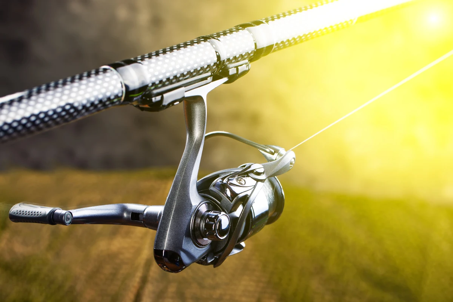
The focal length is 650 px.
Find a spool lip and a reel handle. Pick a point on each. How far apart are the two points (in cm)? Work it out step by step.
Spool lip: at (278, 204), depth ≈ 41.6 cm
Reel handle: at (39, 214), depth ≈ 39.8 cm
Difference in the image plane ≈ 14.8 cm
Depth difference = 41.6 − 39.8 = 1.8 cm
Straight-line distance = √(difference in the image plane² + depth difference²) = √(14.8² + 1.8²) = 14.9 cm
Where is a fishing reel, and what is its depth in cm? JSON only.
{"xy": [194, 202], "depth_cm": 35.2}
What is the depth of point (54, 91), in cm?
27.2
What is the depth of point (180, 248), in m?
0.346
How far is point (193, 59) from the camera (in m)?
0.317
